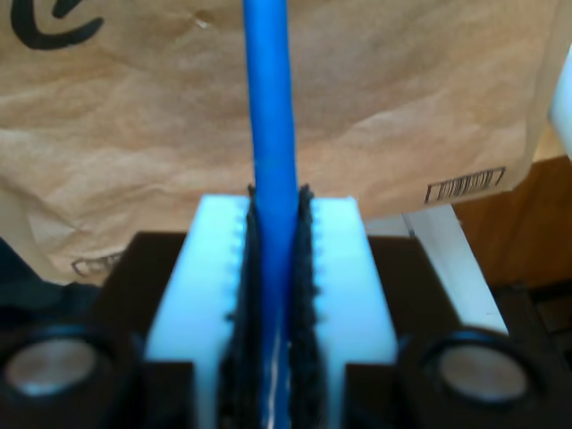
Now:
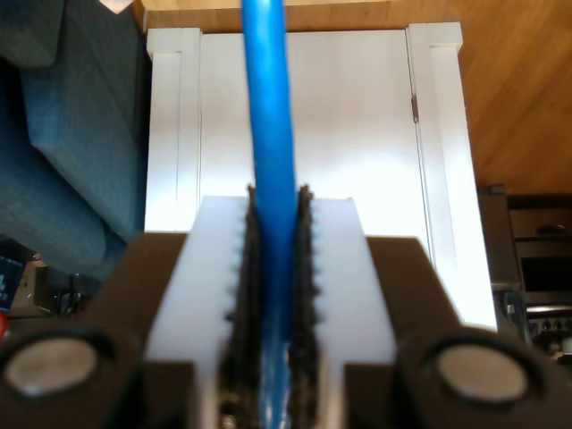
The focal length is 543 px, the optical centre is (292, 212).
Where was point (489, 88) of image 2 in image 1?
[480, 200]
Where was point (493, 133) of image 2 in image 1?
[497, 237]
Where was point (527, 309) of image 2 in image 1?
out of view
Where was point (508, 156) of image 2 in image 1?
[518, 254]
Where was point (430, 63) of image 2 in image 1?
hidden
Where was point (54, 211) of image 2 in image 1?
out of view
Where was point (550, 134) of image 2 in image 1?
[552, 226]
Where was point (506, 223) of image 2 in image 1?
[536, 319]
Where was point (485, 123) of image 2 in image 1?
[486, 231]
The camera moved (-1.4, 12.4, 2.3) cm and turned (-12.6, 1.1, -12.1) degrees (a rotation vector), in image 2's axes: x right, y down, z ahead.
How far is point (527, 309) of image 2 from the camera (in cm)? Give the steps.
Same point in image 1: out of view, so can't triangulate
Estimated depth ≈ 348.7 cm
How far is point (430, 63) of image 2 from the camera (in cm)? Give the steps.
Same point in image 1: hidden, so can't triangulate
Estimated depth ≈ 190.7 cm
